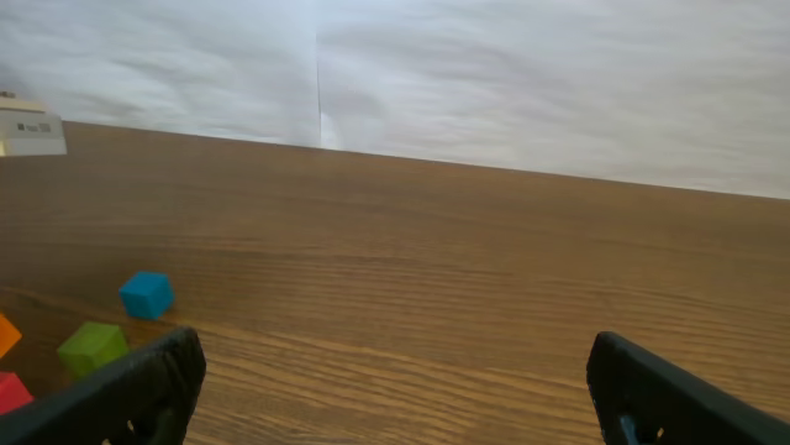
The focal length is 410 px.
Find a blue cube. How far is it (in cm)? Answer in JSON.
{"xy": [146, 294], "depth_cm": 32.0}
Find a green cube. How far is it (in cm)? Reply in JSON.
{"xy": [91, 349], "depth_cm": 26.9}
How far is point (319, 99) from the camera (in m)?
0.616
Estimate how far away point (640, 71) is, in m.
0.516
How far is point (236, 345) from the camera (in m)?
0.314
